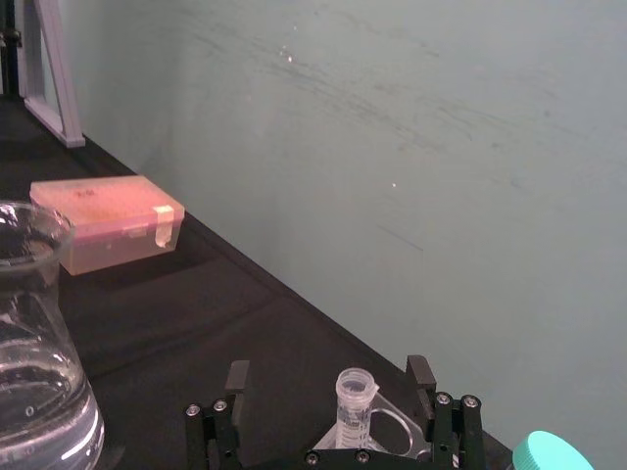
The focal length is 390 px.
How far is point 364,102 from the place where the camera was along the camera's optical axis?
707 mm

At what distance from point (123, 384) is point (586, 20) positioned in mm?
677

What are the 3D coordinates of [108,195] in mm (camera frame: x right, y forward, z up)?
(-203, 383, 40)

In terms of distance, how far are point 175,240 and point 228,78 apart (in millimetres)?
568

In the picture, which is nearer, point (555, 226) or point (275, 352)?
point (275, 352)

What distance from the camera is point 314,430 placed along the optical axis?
29.9 centimetres

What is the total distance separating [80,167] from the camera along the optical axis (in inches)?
20.30

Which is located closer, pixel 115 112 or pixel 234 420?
pixel 234 420

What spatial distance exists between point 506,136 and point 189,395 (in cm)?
56.5

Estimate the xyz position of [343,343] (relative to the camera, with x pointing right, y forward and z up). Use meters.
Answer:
(0.032, 0.395, -0.110)

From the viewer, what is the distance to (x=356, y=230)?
779 millimetres

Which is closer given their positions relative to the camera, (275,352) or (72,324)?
(72,324)

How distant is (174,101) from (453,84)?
68.4cm

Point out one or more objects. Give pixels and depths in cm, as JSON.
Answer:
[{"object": "test tube", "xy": [355, 396], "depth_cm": 17.4}]

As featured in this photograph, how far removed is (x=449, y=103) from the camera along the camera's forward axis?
627 mm

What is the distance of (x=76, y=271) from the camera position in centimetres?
34.7

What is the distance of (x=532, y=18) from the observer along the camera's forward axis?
21.22 inches

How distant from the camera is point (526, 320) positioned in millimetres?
633
